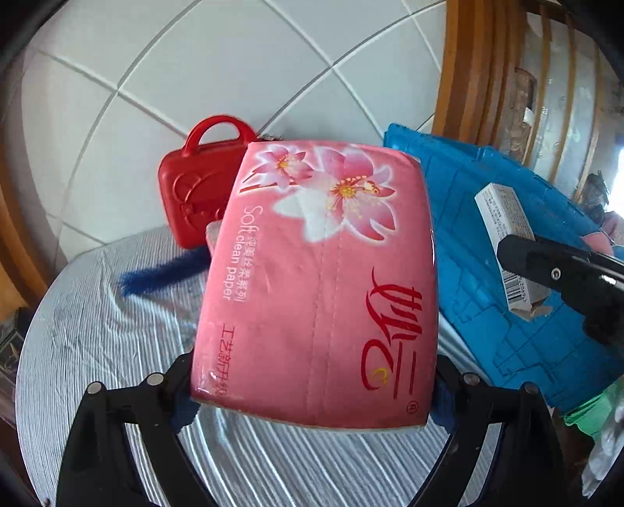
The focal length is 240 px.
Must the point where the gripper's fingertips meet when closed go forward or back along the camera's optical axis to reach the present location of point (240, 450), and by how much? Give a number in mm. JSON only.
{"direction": "forward", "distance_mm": 102}

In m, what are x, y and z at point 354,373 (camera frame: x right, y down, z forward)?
(0.015, 0.037, 0.071)

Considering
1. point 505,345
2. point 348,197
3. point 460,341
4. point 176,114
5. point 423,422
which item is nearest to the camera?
point 423,422

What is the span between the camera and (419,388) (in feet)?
0.23

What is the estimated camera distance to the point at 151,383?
0.06m

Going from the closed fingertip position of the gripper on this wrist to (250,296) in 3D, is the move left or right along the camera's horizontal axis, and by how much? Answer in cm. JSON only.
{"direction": "left", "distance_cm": 2.1}

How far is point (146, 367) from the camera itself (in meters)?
0.30

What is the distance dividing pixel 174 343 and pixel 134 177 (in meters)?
0.46

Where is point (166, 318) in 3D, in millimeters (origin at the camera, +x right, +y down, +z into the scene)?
(-266, 107, 377)

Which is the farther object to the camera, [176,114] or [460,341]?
[176,114]

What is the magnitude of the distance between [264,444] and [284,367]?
0.27 m

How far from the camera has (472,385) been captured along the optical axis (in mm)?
62

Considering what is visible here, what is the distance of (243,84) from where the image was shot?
1.538 ft

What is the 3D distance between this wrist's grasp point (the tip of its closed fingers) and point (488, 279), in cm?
27.9

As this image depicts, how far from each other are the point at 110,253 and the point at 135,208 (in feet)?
0.50

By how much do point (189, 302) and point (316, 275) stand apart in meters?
0.41

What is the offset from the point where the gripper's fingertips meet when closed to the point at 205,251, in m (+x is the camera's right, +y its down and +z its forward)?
(-0.224, -0.055, 0.350)

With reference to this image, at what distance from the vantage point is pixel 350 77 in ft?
1.81

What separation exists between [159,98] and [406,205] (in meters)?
0.63

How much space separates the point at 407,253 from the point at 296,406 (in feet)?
0.22

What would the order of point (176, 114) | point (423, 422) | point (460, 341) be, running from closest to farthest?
1. point (423, 422)
2. point (460, 341)
3. point (176, 114)

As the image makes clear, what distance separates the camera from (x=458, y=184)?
0.28 m

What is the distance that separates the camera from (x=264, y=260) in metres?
0.09

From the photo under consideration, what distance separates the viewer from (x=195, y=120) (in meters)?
0.48

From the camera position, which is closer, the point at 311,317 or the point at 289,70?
the point at 311,317

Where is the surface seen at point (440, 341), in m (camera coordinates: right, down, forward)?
(0.232, 0.142, 0.364)

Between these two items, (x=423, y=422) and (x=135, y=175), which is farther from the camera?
(x=135, y=175)
